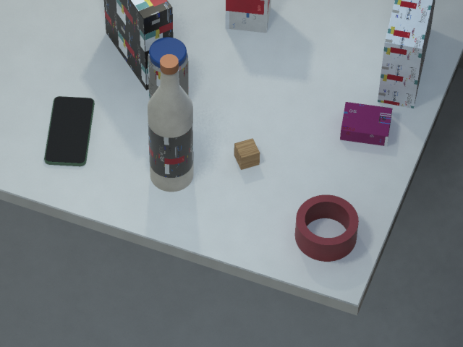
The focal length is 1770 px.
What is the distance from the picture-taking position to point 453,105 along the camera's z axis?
4.07 meters

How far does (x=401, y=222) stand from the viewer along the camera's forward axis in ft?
12.68

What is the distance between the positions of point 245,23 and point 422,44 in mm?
379

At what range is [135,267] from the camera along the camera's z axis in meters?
3.78

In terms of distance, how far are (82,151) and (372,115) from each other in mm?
519

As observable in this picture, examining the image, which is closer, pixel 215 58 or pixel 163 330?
pixel 215 58

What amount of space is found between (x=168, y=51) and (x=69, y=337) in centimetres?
84.1

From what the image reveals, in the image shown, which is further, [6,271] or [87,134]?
[6,271]

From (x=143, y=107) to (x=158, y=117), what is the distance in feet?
0.88

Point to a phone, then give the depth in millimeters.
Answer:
(69, 131), 3153 millimeters

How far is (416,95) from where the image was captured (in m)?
3.21

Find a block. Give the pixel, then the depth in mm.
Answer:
(247,154), 3092 mm

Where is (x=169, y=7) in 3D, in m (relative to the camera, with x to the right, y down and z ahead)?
(-0.108, -0.289, 3.089)

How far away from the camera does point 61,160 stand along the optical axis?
3.11 meters

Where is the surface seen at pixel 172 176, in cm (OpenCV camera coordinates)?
(-10.1, 0.4, 304.8)

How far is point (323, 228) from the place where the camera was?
3.04 meters

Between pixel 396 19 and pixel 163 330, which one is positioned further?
pixel 163 330

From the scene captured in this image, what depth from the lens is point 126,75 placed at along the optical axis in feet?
10.65

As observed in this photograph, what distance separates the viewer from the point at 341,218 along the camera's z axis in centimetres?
303.4
